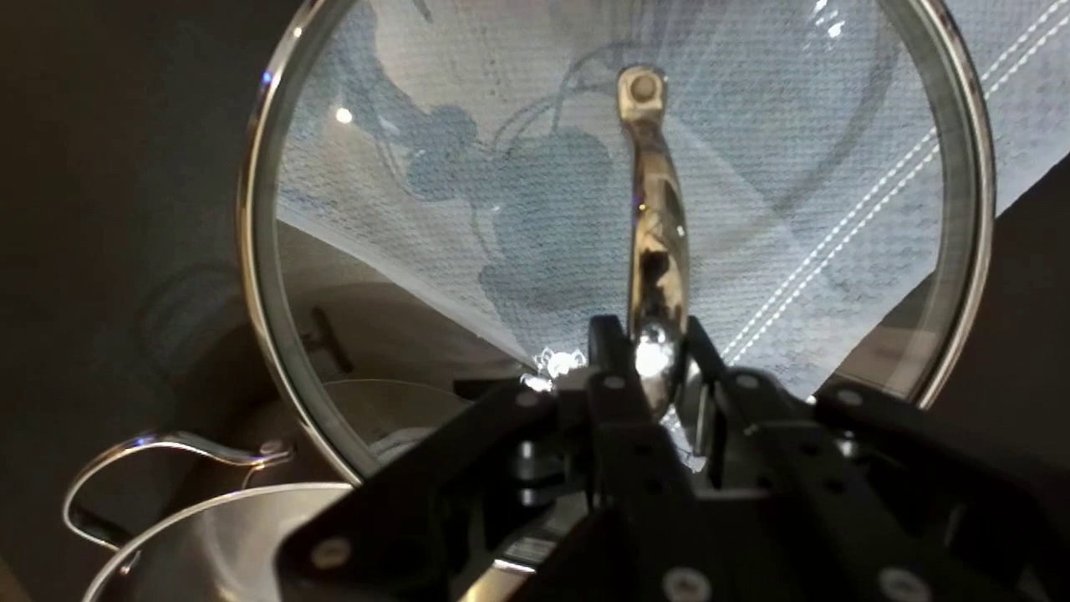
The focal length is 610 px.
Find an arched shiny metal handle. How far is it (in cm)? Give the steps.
Position in the image: (659, 268)
Edge pixels: (632, 242), (685, 240)
Span in the image = sqrt((685 - 632)**2 + (242 - 240)**2) = 53 px
Real span ~ 1.4 cm
Distance from the camera = focal length * real span / span in the image = 610 * 1.4 / 53 = 16.1 cm
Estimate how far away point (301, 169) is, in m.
0.298
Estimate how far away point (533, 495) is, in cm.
12.2
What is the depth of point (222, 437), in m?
0.370
